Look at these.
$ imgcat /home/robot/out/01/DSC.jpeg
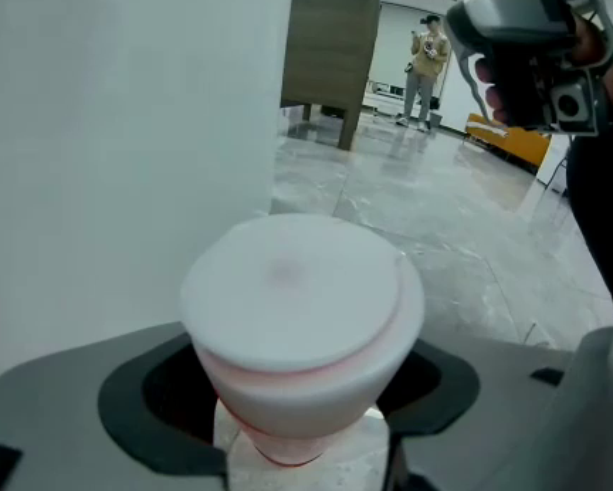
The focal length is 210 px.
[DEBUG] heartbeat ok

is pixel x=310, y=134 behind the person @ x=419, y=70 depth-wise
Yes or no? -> no
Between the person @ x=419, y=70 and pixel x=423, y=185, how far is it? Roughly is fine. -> 105 inches
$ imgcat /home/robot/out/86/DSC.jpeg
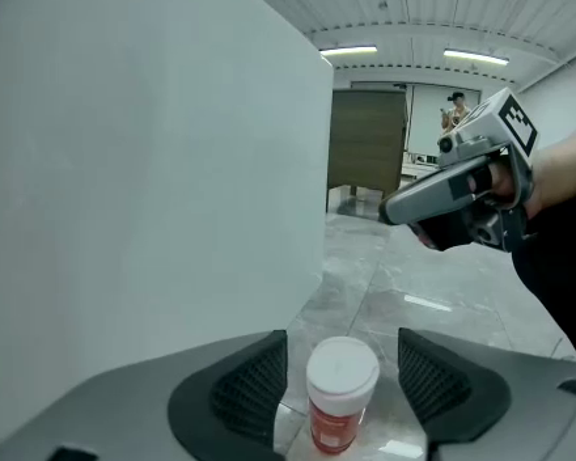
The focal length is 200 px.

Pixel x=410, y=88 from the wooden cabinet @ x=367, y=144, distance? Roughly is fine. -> 195 inches
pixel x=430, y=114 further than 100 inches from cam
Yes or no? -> yes
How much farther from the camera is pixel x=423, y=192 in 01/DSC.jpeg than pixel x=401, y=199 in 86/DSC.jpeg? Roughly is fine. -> 23 inches
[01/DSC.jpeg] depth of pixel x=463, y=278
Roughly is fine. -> 16 inches
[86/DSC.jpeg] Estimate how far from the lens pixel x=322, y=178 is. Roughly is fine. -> 19 inches
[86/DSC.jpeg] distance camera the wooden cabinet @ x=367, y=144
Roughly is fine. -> 40 inches
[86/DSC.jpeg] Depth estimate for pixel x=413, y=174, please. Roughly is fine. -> 169 inches
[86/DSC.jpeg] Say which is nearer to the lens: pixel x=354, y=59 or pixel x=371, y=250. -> pixel x=371, y=250
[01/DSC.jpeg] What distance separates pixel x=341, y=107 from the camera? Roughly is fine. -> 35 inches
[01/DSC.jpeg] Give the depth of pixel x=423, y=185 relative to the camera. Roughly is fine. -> 32 inches
